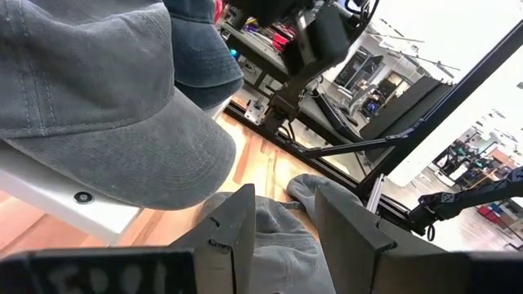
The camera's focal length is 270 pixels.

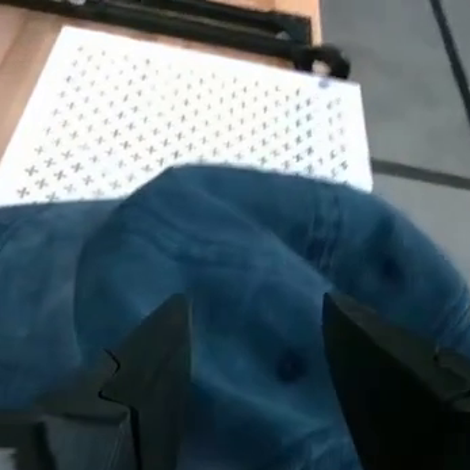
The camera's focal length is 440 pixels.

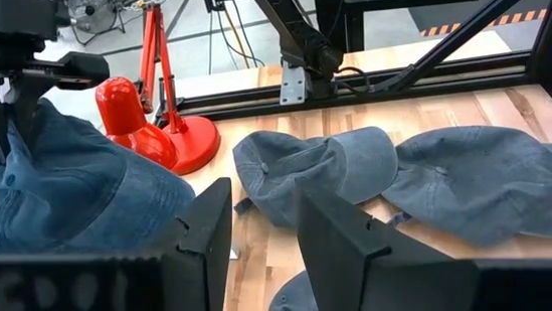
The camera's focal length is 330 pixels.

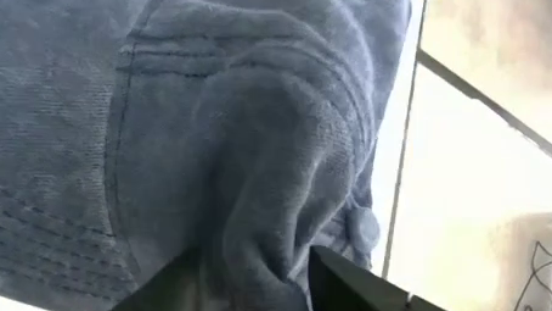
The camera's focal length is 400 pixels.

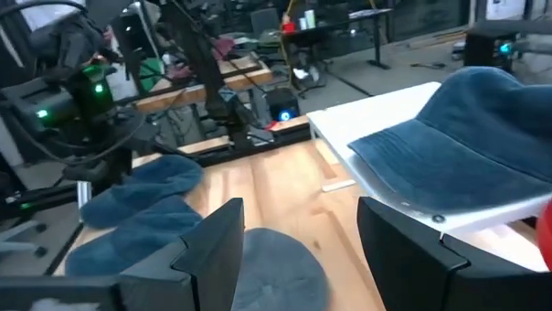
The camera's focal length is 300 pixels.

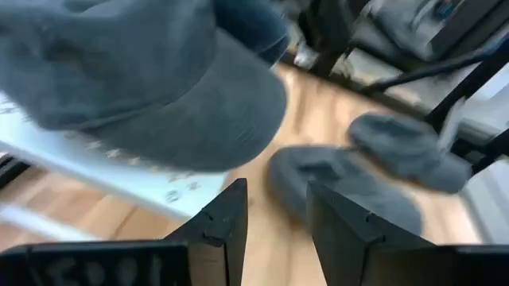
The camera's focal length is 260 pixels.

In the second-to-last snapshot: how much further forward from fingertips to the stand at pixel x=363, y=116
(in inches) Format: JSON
{"result_in": 13.5}
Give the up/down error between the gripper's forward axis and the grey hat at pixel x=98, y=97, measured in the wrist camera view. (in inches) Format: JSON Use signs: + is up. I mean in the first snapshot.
{"up_in": 1.3}
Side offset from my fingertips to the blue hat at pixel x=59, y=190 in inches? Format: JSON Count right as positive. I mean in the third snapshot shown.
{"right_in": -6.2}
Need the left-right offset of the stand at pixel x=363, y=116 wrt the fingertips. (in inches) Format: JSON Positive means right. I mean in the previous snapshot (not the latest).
{"right_in": 4.5}
